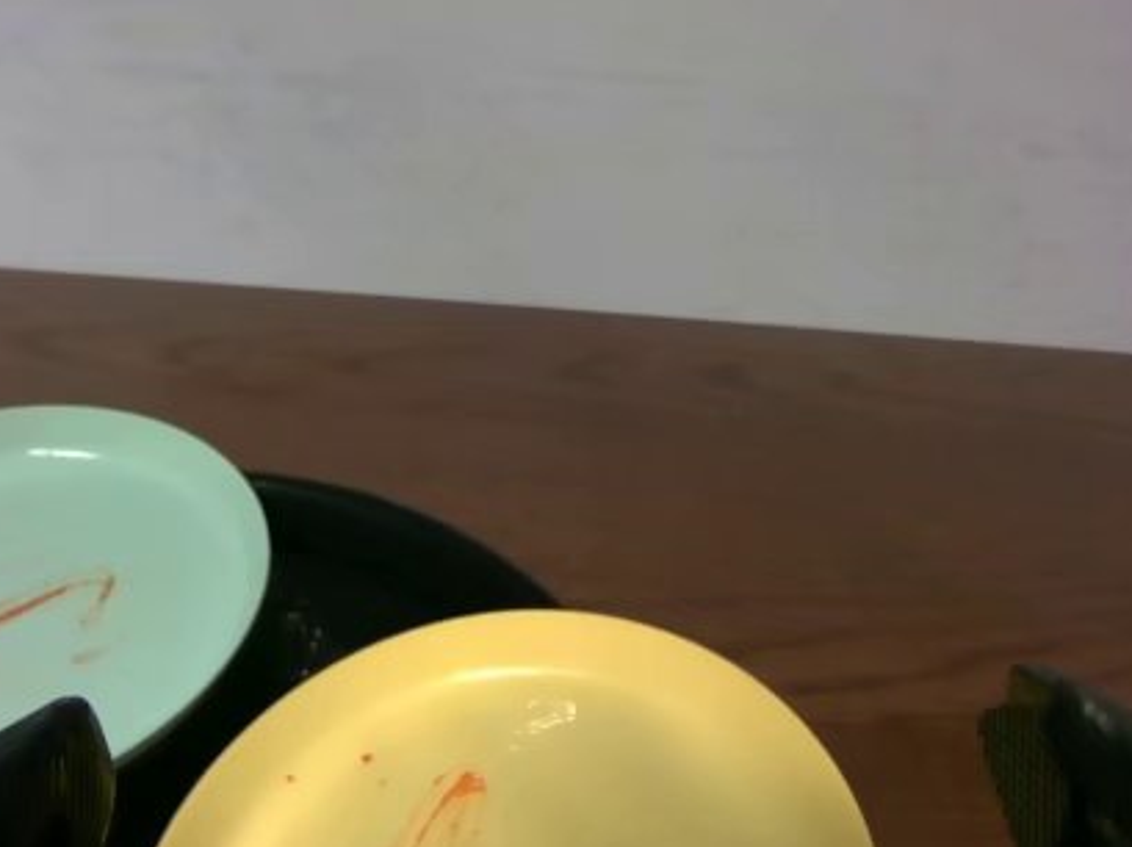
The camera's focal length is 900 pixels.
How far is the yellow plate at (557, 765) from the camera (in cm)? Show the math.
Physical size ≈ 17.9 cm
Edges: (208, 769), (840, 769)
Size in the image = 840 − 208 = 632 px
Depth = focal length × physical size ÷ size in the image = 900 × 17.9 ÷ 632 = 25.5 cm
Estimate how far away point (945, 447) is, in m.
0.497
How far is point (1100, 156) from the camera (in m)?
0.558
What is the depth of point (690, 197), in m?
0.580
